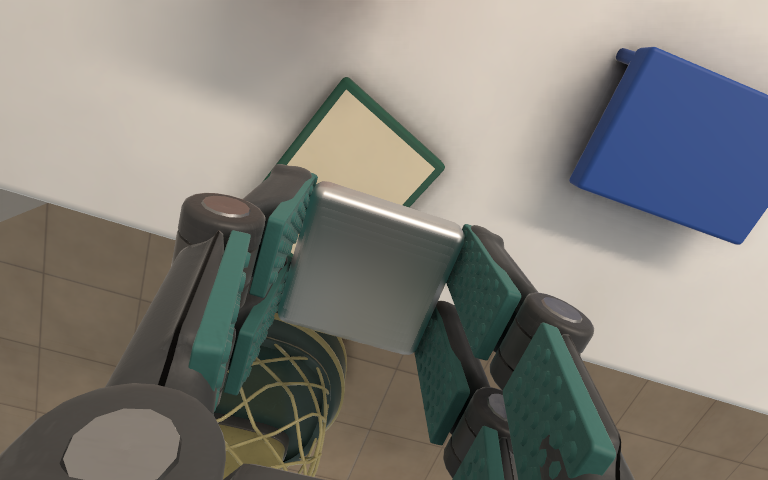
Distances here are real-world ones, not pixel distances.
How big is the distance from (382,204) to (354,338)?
0.155ft

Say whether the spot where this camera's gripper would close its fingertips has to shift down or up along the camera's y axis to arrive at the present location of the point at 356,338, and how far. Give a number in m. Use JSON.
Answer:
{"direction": "down", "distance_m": 0.018}

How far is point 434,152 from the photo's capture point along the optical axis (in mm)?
300

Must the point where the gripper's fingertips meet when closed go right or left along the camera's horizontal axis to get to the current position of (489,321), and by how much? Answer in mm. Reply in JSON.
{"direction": "right", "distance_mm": 30}

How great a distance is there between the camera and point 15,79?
0.277m

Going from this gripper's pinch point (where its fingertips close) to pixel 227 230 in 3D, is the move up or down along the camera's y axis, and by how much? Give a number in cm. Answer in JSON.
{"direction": "up", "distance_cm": 1.7}

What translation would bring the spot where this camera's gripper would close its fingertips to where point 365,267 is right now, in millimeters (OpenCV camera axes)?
(-1, -7, 3)

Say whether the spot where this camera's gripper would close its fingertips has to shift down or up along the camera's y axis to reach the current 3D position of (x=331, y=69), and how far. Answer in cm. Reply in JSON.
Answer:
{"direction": "up", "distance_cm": 12.8}

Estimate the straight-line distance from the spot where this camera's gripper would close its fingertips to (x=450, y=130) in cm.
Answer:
19.7

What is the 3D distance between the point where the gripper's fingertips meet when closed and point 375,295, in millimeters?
8

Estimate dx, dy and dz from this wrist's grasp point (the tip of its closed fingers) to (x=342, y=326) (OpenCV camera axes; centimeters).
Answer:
(-0.9, 1.4, 1.1)

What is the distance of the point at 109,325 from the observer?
4.648 ft

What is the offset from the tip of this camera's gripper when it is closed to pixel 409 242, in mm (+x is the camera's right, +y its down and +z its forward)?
(13, -14, 0)

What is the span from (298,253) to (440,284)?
1.81 inches

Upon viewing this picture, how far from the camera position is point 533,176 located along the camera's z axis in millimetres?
308

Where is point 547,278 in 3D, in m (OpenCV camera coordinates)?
(0.133, 0.031, 0.340)

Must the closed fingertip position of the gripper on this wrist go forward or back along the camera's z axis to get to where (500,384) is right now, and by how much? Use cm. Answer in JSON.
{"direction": "back", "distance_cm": 3.1}

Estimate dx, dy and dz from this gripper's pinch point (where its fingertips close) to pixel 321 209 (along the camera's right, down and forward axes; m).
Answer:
(-0.014, -0.024, -0.004)

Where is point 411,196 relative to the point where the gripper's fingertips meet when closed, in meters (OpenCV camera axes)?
(0.024, -0.046, 0.165)

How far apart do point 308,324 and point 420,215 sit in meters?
0.052
